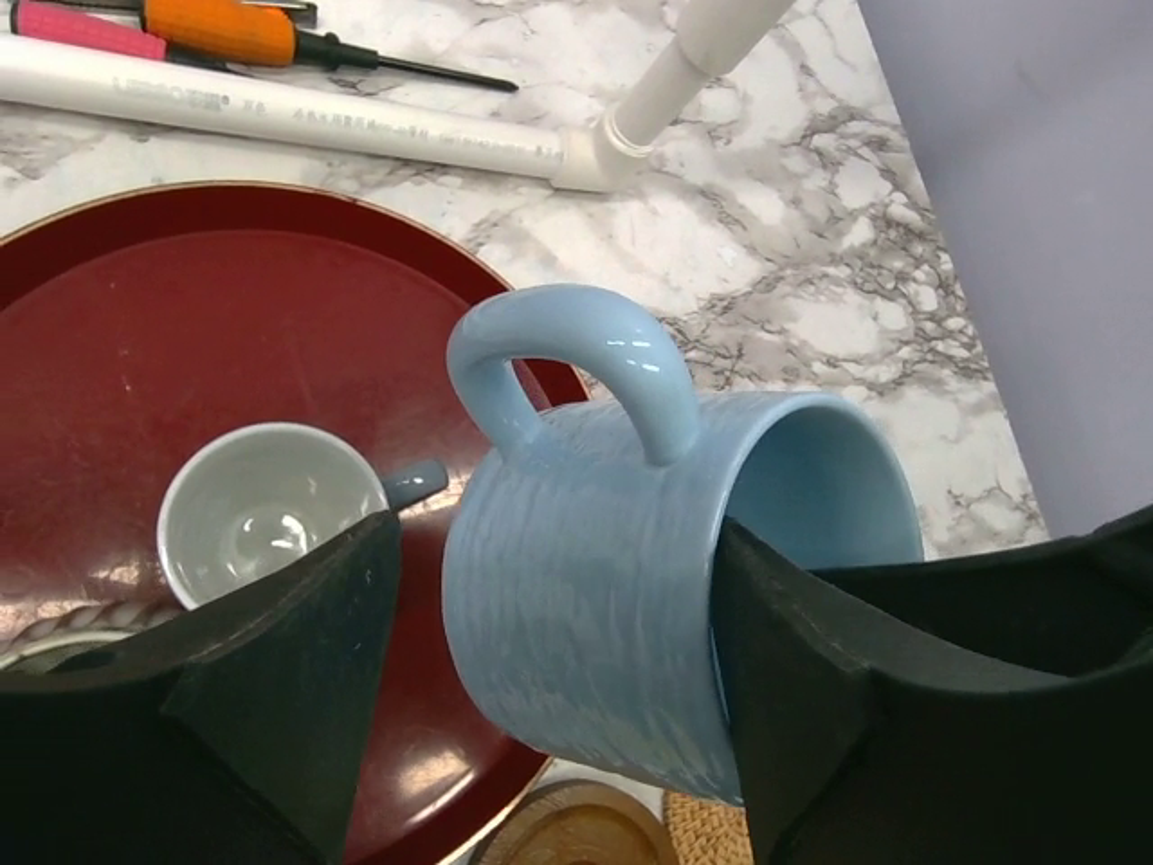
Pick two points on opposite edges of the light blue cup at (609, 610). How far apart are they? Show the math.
True span ~ 9.6 cm
Edges: (543, 751), (711, 394)
Span in the image = sqrt((711 - 543)**2 + (751 - 394)**2) = 395 px
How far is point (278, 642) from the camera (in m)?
0.089
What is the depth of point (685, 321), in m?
0.425
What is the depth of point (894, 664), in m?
0.073
